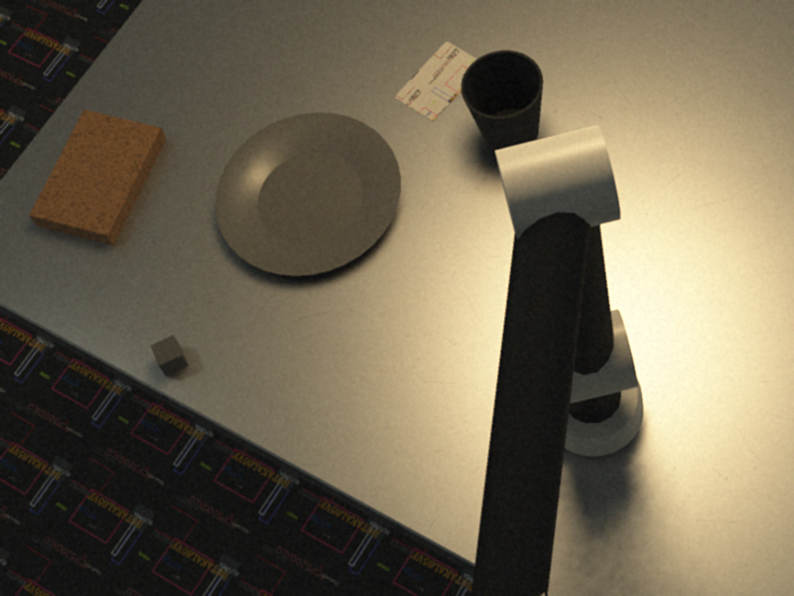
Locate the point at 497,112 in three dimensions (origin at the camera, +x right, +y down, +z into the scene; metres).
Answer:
(0.103, -0.189, 1.680)

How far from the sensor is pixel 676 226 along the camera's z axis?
1589 mm

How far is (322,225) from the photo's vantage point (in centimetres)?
165.3

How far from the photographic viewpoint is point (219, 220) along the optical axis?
65.49 inches

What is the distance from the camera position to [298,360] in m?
1.592

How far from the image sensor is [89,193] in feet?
5.571

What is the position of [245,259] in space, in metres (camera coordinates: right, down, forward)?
(-0.151, -0.038, 1.636)

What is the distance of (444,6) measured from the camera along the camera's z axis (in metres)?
1.760

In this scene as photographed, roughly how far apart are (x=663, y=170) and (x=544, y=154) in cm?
50.6

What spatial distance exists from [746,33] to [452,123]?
31.4 cm

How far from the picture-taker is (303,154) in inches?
66.83

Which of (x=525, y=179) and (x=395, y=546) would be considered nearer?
(x=525, y=179)

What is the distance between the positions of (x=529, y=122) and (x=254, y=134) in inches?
11.57

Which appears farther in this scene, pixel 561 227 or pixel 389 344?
pixel 389 344

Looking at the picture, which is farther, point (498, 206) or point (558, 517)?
point (498, 206)

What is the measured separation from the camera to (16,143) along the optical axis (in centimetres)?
282.7

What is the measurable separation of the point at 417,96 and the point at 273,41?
0.597ft

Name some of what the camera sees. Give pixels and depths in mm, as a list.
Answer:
- box (98,177): 1705 mm
- cup (503,95): 1665 mm
